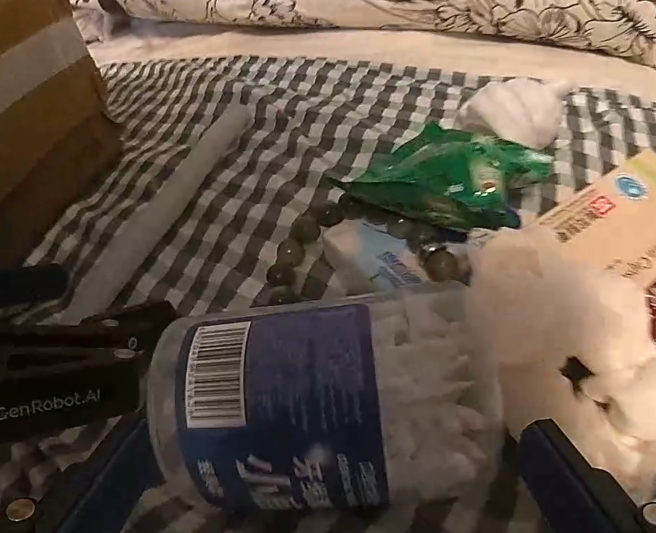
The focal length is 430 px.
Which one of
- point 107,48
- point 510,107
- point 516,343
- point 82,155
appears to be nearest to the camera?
point 516,343

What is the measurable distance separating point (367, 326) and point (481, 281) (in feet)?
0.13

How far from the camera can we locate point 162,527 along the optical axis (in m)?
0.12

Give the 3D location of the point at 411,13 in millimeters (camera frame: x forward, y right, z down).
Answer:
(336, 72, -226)

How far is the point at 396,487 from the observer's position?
9.6 cm

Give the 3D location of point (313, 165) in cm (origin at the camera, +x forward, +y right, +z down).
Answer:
(23.3, -0.8, -5.5)

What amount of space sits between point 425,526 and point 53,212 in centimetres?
26.7

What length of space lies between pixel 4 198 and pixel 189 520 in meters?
0.20

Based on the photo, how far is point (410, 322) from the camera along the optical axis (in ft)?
0.35

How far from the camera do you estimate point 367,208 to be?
18.2 cm

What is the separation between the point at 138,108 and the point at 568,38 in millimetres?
380

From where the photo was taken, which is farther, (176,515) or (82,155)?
(82,155)

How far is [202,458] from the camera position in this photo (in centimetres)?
9.6

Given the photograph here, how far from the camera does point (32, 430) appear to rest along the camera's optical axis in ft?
0.31

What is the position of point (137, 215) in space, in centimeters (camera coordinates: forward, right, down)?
(23.3, -10.9, -3.1)

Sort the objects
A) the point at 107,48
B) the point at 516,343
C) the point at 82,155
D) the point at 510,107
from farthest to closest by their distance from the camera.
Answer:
the point at 107,48, the point at 82,155, the point at 510,107, the point at 516,343

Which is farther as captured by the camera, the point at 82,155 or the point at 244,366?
the point at 82,155

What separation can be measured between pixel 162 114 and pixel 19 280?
18.7cm

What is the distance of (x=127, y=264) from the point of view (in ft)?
0.69

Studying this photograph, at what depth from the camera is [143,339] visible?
0.520ft

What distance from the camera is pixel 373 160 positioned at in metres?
0.23

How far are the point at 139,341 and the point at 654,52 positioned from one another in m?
0.45

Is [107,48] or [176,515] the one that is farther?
[107,48]
